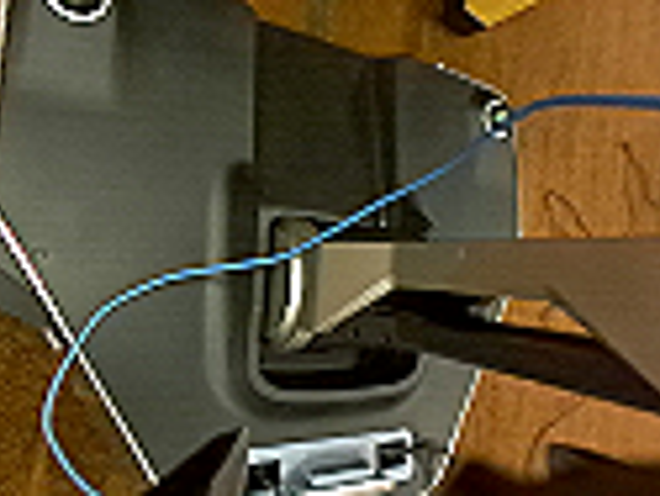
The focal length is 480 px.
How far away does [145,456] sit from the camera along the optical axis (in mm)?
407

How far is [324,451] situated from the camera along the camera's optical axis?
490 millimetres

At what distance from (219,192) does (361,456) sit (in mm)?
314

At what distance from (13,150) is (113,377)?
0.665ft

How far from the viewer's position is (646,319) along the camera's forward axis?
192 mm

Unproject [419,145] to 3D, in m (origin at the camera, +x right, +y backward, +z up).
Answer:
(0.114, -0.613, 0.131)

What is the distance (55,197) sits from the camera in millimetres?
391

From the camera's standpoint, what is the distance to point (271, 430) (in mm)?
462

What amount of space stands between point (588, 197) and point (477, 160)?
0.81 m

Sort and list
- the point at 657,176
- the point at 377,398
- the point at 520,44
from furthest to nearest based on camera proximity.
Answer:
the point at 657,176, the point at 520,44, the point at 377,398

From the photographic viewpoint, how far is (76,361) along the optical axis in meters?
0.39

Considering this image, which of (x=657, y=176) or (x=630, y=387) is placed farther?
(x=657, y=176)

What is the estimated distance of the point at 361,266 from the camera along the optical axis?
35.4cm

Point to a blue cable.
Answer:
[271, 255]

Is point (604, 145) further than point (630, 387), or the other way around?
point (604, 145)

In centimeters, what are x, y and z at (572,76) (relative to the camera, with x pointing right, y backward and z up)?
(62.1, -124.5, 44.0)

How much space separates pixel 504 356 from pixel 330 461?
286 millimetres

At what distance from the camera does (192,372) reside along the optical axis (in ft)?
1.39
